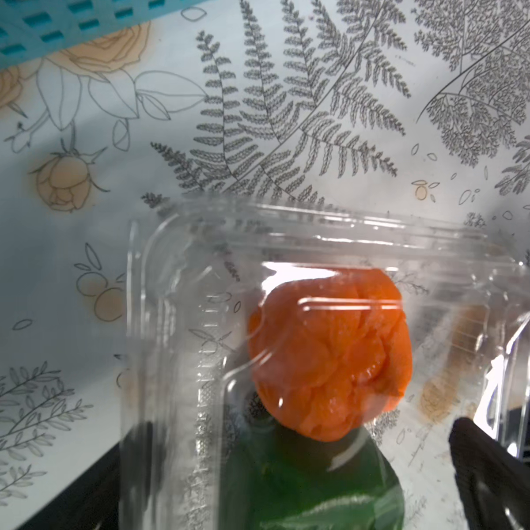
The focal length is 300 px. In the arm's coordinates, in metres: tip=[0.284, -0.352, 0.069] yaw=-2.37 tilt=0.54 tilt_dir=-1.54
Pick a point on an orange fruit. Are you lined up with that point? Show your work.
Orange fruit: pixel (339, 385)
Going straight down, the gripper lands at: (299, 428)
Error right in the picture ~ 0.014 m
Error up in the picture ~ 0.012 m
Picture right, in the arm's axes = (cos(yaw), sin(yaw)) = (cos(-2.37), sin(-2.37)) = (-0.717, -0.697)
Picture up, in the arm's axes = (-sin(yaw), cos(yaw)) = (0.697, -0.717)
Move = error right * picture right + error up * picture up = 0.014 * (-0.717, -0.697) + 0.012 * (0.697, -0.717) = (-0.002, -0.018) m
Goal = tip + move = (0.284, -0.352) + (-0.002, -0.018) = (0.282, -0.370) m
Length of the move = sqrt((-0.002)**2 + (-0.018)**2) = 0.018 m
Lined up (within 0.02 m)? 0.018 < 0.02, so yes
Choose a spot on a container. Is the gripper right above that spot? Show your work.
Container: pixel (201, 363)
Going straight down, the gripper lands at: (299, 428)
Error right in the picture ~ -0.028 m
Error up in the picture ~ 0.010 m
Picture right, in the arm's axes = (cos(yaw), sin(yaw)) = (cos(-2.37), sin(-2.37)) = (-0.717, -0.697)
Picture up, in the arm's axes = (-sin(yaw), cos(yaw)) = (0.697, -0.717)
Move = error right * picture right + error up * picture up = -0.028 * (-0.717, -0.697) + 0.010 * (0.697, -0.717) = (0.027, 0.012) m
Goal = tip + move = (0.284, -0.352) + (0.027, 0.012) = (0.311, -0.340) m
Length of the move = sqrt(0.027**2 + 0.012**2) = 0.030 m
Lined up (within 0.02 m)? 0.030 >= 0.02, so no
